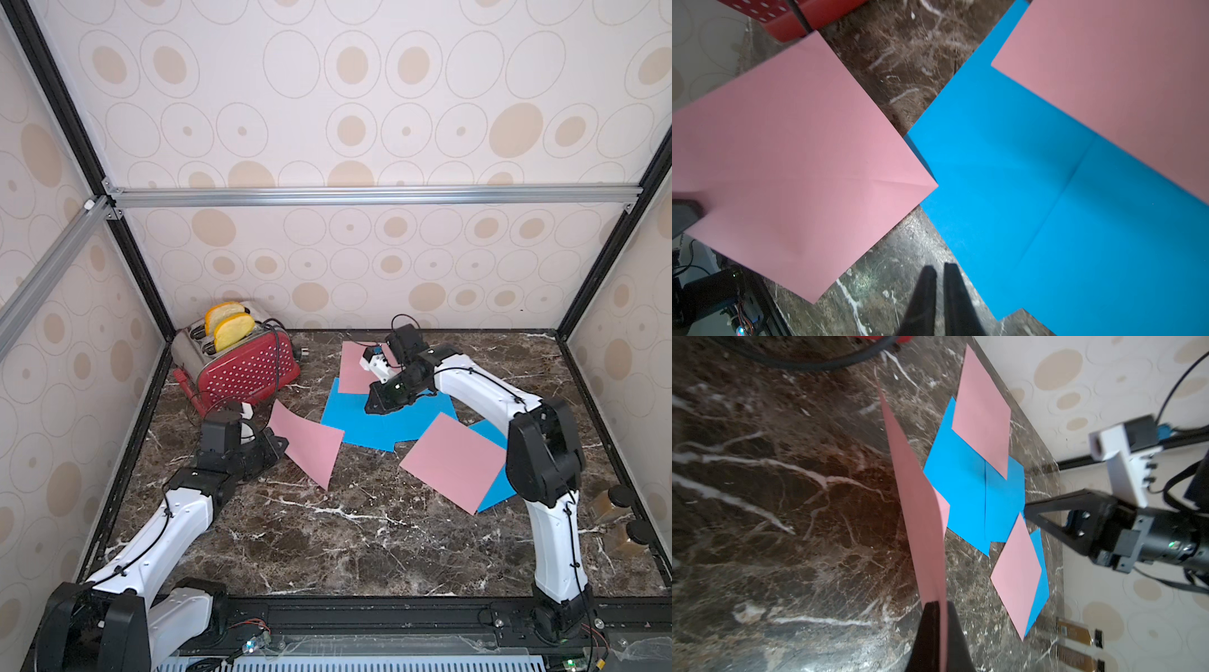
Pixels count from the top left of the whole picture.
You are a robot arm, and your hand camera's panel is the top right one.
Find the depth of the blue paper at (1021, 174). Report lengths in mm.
about 162 mm
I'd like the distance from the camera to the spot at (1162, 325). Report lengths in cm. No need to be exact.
about 13 cm
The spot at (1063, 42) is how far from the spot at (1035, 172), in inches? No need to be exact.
about 4 in
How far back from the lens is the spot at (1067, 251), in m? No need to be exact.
about 0.15 m
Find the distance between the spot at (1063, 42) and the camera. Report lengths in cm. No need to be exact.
about 15 cm
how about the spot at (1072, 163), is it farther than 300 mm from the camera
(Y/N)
N
